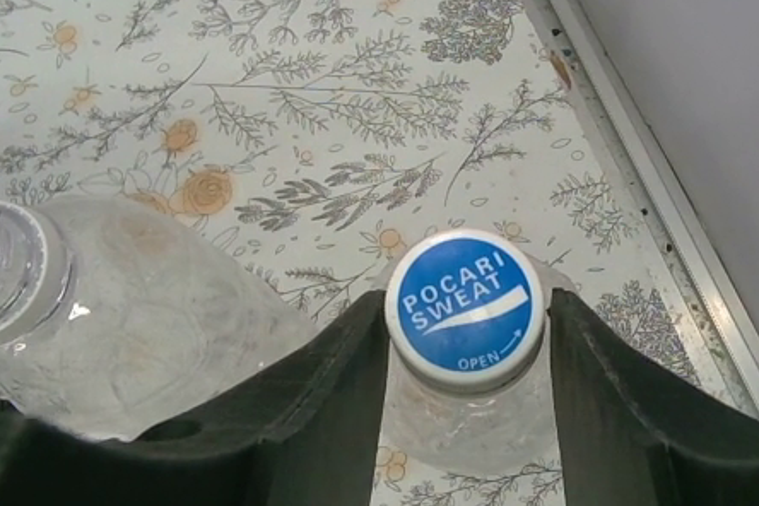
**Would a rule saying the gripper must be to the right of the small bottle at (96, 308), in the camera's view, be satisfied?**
yes

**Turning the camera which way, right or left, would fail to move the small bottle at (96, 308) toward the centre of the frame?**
right

